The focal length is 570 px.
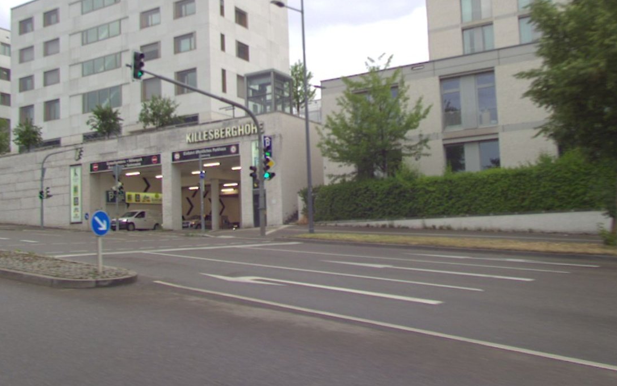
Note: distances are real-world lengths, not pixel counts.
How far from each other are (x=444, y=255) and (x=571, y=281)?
5.31 m

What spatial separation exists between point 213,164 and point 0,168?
72.4 feet

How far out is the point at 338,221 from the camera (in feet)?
93.7

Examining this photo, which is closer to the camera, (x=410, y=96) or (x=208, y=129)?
(x=410, y=96)

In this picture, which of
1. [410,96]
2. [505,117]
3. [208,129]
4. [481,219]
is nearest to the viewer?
[481,219]

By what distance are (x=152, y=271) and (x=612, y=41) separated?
11146 mm

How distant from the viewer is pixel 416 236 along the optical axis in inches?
785

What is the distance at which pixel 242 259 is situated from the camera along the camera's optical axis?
1350 centimetres

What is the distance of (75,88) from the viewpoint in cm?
5251

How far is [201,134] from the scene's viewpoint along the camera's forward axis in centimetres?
3868

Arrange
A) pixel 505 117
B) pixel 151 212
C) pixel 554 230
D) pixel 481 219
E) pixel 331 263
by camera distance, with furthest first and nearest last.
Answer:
pixel 151 212
pixel 505 117
pixel 481 219
pixel 554 230
pixel 331 263

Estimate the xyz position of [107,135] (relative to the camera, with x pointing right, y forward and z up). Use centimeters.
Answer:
(-1594, 4461, 444)

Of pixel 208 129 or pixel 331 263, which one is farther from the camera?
pixel 208 129

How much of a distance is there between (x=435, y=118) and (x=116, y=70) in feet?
103

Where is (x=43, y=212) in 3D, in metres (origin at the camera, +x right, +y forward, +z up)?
(-21.82, 46.39, -1.58)

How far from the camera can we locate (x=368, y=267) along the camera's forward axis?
11504 mm

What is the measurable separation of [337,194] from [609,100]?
15750 mm

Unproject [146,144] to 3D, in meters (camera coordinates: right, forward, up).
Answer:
(-11.90, 41.22, 3.44)

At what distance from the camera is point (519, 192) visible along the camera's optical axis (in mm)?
21950

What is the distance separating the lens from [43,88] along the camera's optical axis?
180ft

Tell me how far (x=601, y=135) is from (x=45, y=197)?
38.5 metres

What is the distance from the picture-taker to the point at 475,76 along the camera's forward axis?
30251 mm

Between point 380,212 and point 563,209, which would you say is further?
point 380,212
